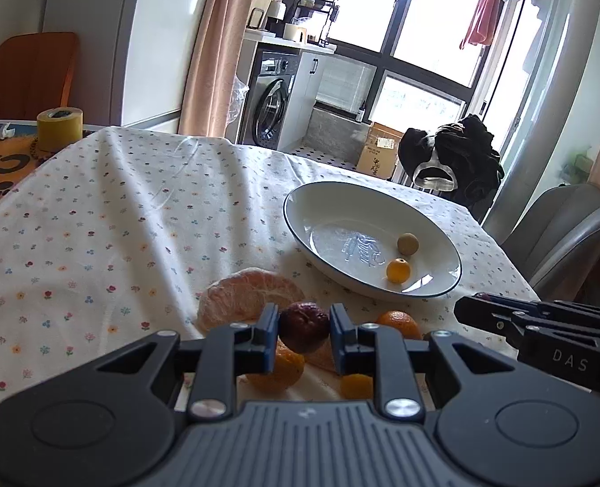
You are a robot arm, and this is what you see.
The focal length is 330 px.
From the camera, how far is pixel x=451, y=385 in cm? Answer: about 6.9 centimeters
Quick one: depth of the grey chair near x=564, y=230 in cm? Answer: about 90.5 centimeters
Say how far the grey chair near x=564, y=230 is from the dark red wrinkled fruit near x=304, y=326. (in cm) Answer: about 122.1 centimeters
Which is the more distant of pixel x=395, y=79 and the dark red wrinkled fruit near x=304, y=326? Answer: pixel x=395, y=79
